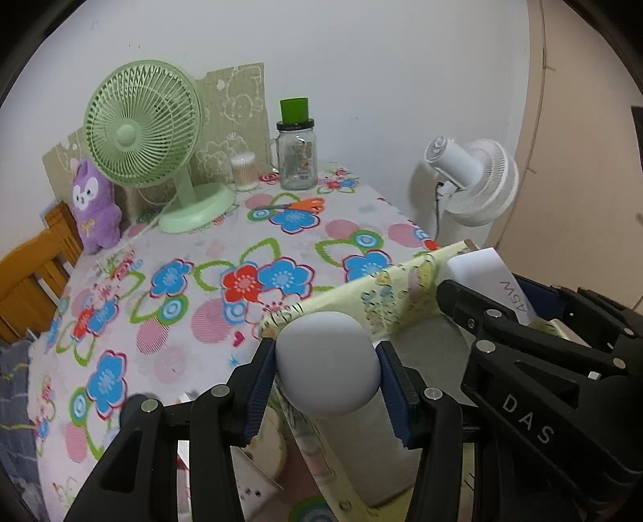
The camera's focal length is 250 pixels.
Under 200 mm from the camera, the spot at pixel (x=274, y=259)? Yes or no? no
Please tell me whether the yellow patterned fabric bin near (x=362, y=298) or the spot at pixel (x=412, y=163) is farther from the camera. the spot at pixel (x=412, y=163)
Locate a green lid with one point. (x=294, y=112)
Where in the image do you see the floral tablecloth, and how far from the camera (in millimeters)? (x=209, y=280), 305 mm
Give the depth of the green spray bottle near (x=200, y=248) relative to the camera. not in frame
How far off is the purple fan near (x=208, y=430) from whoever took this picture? not visible
